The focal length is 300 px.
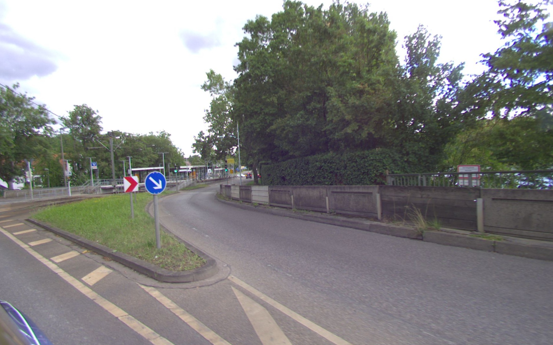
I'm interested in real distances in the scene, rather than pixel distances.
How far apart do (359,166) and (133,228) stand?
7.73 m

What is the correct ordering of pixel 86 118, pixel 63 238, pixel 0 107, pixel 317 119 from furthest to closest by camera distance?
pixel 86 118 → pixel 0 107 → pixel 317 119 → pixel 63 238

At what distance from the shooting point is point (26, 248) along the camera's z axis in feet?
25.0

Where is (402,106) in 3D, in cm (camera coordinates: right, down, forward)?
(418, -211, 1019)

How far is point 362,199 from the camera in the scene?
8848mm

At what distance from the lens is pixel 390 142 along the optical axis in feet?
34.0

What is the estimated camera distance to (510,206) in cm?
589

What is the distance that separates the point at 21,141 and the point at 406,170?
162 feet

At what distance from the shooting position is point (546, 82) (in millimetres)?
8109

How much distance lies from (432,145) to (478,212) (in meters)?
4.11

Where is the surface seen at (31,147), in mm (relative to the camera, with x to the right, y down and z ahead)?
(-36286, -3600, 44310)

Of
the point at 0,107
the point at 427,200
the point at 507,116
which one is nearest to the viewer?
the point at 427,200

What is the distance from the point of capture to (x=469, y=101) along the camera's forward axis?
9332 millimetres

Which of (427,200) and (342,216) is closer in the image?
(427,200)

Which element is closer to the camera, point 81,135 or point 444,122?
point 444,122

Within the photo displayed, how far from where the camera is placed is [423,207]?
7.31 meters

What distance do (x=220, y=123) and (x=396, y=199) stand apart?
30.6m

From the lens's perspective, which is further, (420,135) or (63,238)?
(420,135)

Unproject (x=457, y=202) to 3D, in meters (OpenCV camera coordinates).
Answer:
(3.89, 0.63, 6.64)

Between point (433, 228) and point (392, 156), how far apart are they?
3735 mm

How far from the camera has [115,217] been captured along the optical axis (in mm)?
11049

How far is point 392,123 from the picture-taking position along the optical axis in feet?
33.8

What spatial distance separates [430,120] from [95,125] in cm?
5925
